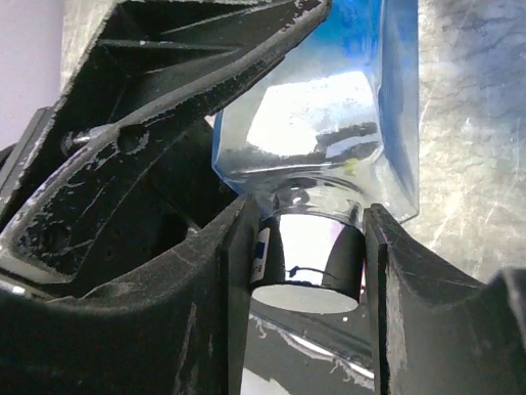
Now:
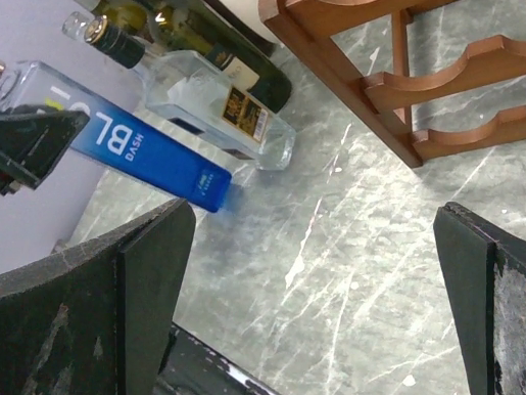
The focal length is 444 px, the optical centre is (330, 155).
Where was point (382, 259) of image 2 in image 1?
hidden
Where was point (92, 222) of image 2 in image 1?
hidden
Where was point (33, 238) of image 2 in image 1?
hidden
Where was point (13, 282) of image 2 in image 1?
on the gripper
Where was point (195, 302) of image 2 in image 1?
hidden
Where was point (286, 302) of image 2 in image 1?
hidden
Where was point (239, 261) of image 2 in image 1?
hidden
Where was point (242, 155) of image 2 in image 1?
hidden
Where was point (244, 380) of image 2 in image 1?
hidden
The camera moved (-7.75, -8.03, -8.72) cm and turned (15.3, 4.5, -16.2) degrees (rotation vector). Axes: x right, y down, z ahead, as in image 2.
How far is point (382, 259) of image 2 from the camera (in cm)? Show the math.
In image 1: hidden, so can't triangulate
Depth by eye ≈ 46.9 cm
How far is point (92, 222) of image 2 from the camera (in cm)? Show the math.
In image 1: hidden, so can't triangulate
Depth by eye ≈ 78.4 cm
